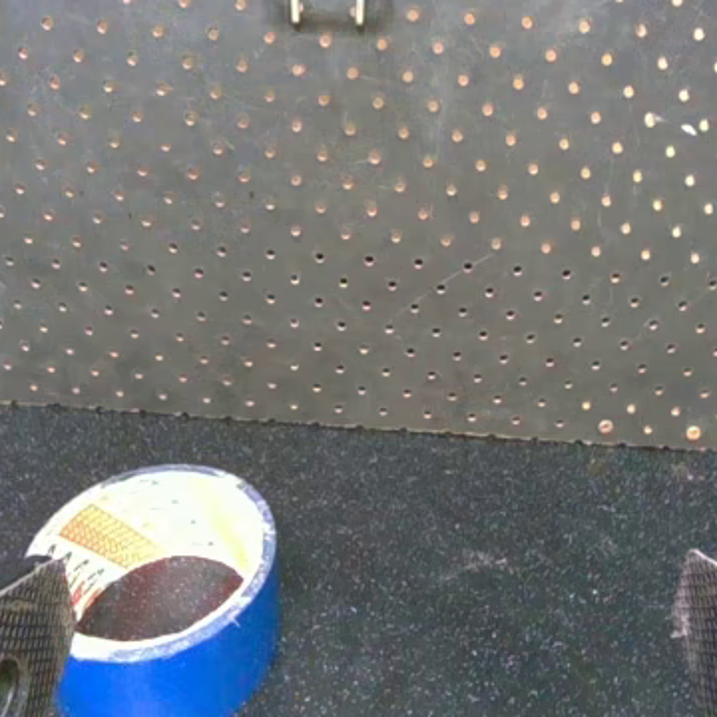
### The pegboard at x=614, y=222 sideways from the fingers: how far?
Right: 4.6 inches

### Tell me the gap between the fingertips and the blue tape roll at x=190, y=674.
5.6 inches

